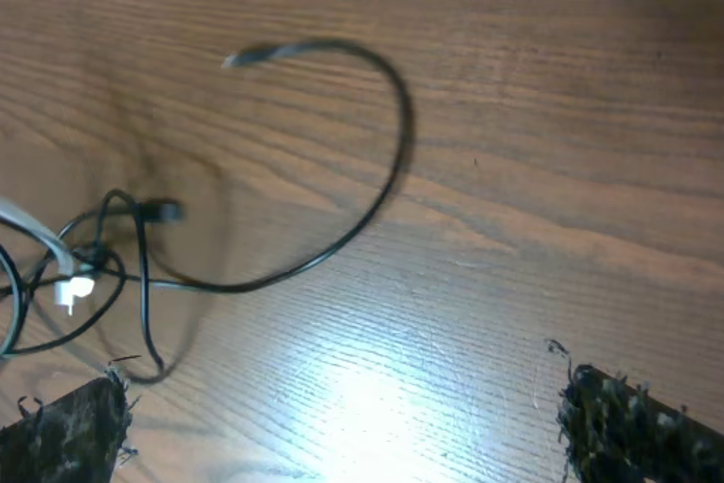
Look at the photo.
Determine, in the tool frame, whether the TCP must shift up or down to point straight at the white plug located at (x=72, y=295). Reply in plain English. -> In the tool frame, pointing straight at the white plug located at (x=72, y=295) requires the gripper to move down.
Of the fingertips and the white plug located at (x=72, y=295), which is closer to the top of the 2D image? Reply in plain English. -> The white plug located at (x=72, y=295) is nearer the top of the 2D image than the fingertips.
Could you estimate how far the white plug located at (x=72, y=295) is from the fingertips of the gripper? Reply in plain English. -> The white plug located at (x=72, y=295) is located 37.4 cm from the end effector's fingertips.
